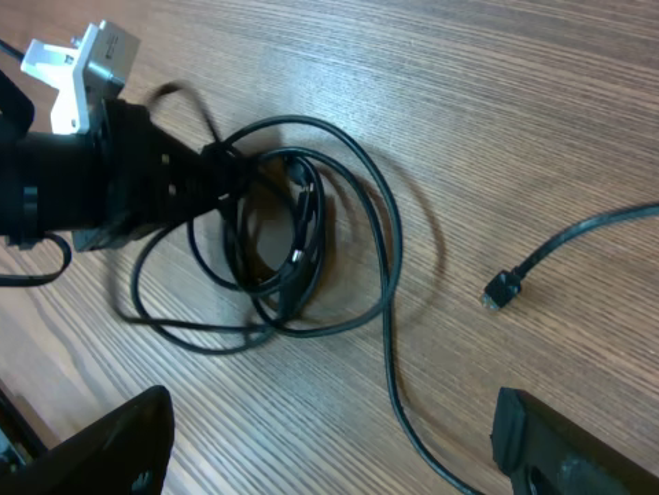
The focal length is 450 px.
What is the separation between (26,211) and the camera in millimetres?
228

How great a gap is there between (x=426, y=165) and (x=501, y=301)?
0.096 meters

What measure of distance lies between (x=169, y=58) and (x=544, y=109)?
0.325 meters

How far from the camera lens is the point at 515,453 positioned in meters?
0.087

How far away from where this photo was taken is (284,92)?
342 mm

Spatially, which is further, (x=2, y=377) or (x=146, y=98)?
(x=2, y=377)

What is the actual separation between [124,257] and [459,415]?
32.6 centimetres

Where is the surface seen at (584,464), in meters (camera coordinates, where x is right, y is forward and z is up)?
(0.037, 0.064, -0.032)

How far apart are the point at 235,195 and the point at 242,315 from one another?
9.3 cm

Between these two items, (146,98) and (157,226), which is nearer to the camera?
(157,226)

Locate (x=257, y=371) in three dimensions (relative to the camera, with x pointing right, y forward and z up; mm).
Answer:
(-55, 341, -95)

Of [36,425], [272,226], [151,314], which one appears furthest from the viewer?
[36,425]

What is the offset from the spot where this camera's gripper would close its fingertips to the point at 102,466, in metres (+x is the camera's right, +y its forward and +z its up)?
(-0.037, -0.027, 0.001)

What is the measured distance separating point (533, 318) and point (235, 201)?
22.7 centimetres

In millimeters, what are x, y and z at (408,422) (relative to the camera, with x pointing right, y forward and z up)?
(50, 281, -111)

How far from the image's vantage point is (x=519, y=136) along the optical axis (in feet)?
0.845

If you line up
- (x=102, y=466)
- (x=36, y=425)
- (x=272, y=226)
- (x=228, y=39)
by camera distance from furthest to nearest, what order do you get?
1. (x=36, y=425)
2. (x=228, y=39)
3. (x=272, y=226)
4. (x=102, y=466)

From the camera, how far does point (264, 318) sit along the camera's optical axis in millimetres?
335

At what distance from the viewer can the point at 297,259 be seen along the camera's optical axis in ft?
1.025

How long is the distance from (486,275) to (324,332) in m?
0.115

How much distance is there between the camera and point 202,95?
0.384 metres

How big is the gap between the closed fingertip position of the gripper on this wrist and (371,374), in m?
0.208

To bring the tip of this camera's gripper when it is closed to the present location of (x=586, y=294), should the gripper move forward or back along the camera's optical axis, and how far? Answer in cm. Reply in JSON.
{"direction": "forward", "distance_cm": 14.2}

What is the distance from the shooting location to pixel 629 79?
9.13 inches

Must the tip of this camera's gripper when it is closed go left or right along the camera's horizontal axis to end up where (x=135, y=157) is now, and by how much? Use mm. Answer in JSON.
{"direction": "left", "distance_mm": 110}

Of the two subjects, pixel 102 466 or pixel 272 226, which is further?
pixel 272 226

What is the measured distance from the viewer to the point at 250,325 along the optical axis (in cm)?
34.6
